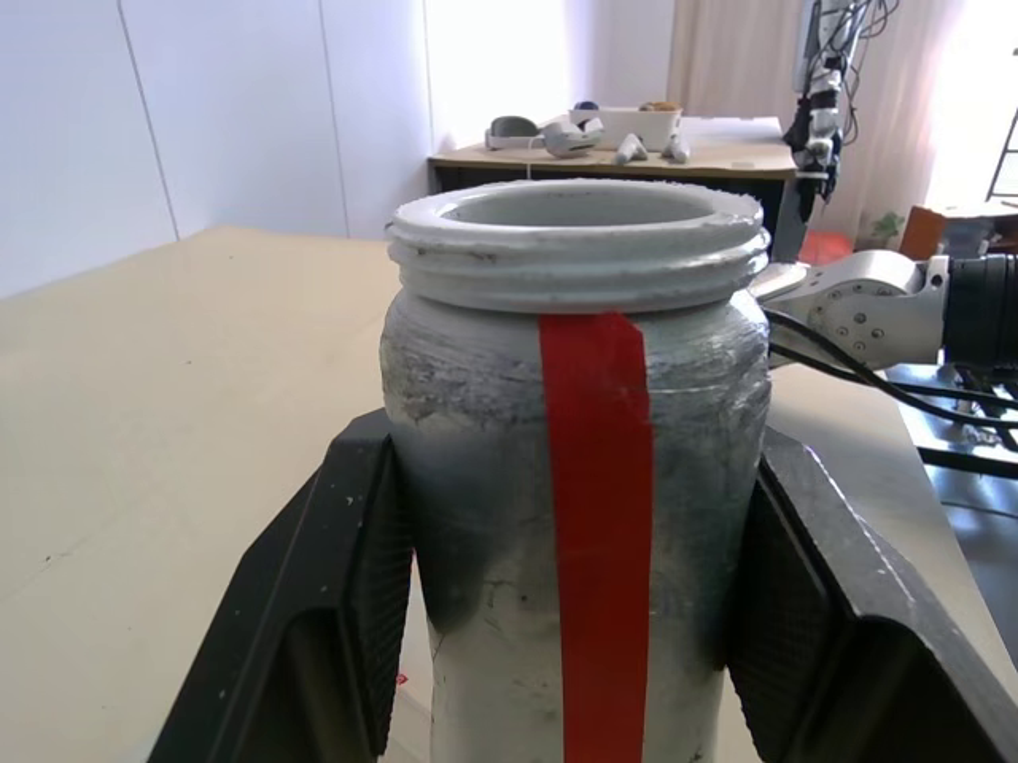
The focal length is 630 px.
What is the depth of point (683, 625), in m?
0.07
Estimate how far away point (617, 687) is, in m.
0.07
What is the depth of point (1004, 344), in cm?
29.6
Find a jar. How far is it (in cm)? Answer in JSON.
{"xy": [514, 269], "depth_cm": 5.9}
